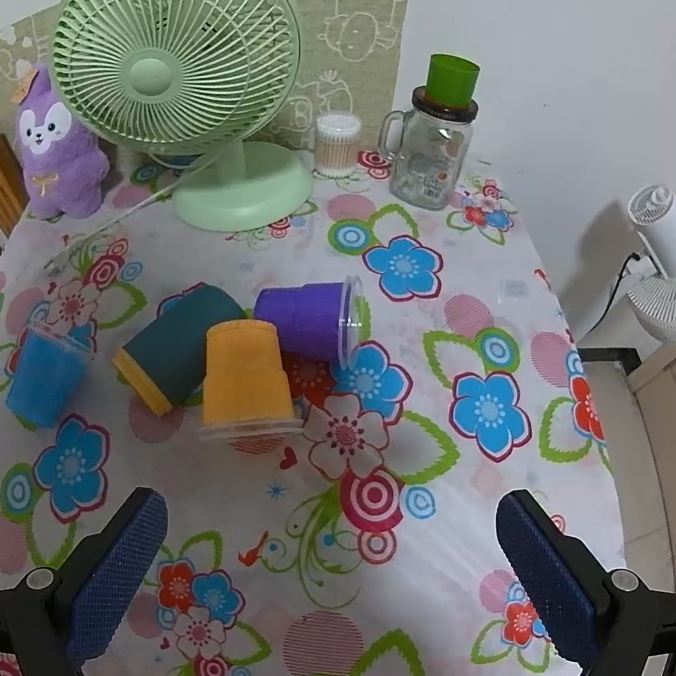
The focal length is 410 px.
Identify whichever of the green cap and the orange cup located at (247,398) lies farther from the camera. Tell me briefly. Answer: Probably the green cap.
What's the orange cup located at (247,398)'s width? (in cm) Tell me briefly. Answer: Probably around 5.8cm.
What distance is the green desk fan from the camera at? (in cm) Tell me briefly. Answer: 22.1cm.
